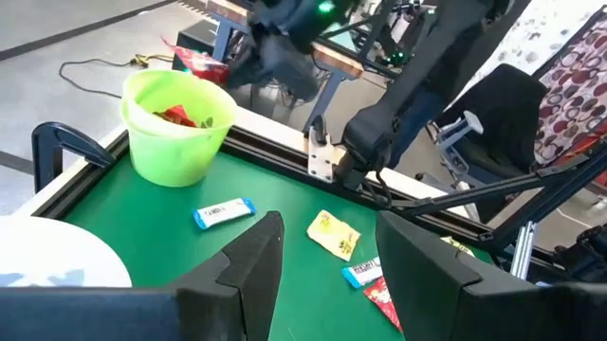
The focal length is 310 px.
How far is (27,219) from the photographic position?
21.0 cm

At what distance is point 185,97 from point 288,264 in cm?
29.5

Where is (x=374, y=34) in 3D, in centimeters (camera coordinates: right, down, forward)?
(34.7, -70.1, 154.8)

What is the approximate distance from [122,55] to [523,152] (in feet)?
9.80

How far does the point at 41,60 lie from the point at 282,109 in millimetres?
1583

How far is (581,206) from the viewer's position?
341.1 cm

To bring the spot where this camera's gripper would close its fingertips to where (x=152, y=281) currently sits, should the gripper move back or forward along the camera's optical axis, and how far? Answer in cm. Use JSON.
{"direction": "forward", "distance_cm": 21.8}

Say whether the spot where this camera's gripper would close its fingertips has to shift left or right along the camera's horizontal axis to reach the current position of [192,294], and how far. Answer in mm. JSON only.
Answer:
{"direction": "left", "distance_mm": 24}

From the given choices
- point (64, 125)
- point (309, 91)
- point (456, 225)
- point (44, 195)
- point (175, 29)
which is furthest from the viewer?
point (175, 29)

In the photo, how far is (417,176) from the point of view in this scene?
2621 mm

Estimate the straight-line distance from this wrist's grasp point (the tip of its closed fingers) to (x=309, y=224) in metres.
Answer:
0.39

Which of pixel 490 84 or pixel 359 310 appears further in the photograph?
pixel 490 84

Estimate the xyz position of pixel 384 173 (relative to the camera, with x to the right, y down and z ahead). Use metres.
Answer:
(0.184, 0.002, 0.716)

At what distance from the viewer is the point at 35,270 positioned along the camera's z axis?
23.1cm

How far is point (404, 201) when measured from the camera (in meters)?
0.62

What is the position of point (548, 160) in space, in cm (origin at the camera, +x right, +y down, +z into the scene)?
(169.2, -8.7, 211.5)

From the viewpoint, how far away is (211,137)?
38.5cm

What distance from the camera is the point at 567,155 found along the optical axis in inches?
77.83

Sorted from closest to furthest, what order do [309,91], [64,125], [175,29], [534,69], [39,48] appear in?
[309,91] < [64,125] < [39,48] < [534,69] < [175,29]

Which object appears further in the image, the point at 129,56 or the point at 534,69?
the point at 534,69

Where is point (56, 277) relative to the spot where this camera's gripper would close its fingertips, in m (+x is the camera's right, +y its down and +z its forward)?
(-0.205, 0.063, 0.128)

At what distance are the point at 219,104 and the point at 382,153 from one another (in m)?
0.28

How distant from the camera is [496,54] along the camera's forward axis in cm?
322.0

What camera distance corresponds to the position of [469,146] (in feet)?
6.93

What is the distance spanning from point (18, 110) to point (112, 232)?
177.0cm

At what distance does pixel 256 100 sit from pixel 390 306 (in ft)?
6.99

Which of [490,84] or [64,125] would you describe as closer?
[64,125]
